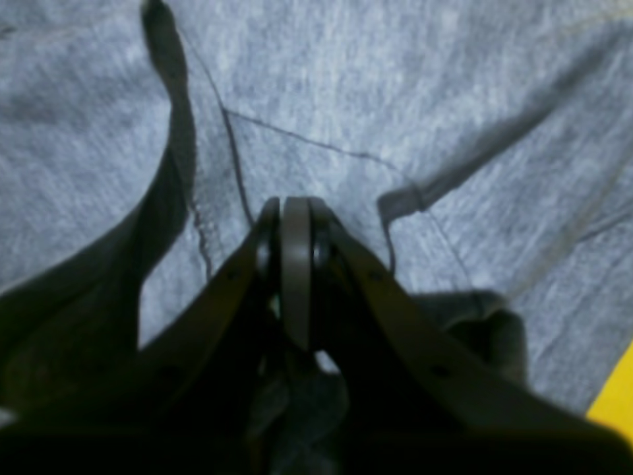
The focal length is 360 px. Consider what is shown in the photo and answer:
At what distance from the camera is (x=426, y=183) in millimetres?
102

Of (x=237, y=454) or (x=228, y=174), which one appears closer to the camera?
(x=237, y=454)

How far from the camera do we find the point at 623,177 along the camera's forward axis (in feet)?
0.34

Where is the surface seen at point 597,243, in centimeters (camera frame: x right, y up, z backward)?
(9.0, -0.2, -12.0)

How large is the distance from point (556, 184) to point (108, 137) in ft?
0.42

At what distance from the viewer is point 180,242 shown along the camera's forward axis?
118mm

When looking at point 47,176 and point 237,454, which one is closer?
point 237,454

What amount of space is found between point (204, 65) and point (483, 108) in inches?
3.55

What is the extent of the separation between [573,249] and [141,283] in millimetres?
143

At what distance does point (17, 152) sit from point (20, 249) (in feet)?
0.14

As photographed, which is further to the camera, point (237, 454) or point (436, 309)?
point (436, 309)

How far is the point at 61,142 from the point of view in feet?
0.34

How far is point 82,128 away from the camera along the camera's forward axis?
0.335 ft

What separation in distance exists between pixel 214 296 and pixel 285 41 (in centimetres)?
9.1

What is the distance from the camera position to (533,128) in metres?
0.10

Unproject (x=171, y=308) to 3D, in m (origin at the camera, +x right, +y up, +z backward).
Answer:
(-0.049, -0.024, -0.120)

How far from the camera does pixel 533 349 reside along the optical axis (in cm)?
12.1

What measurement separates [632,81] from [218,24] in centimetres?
12.1

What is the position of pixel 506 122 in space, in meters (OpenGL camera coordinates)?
(0.049, 0.030, -0.095)

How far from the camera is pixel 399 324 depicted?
69 millimetres

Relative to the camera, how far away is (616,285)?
0.389 feet
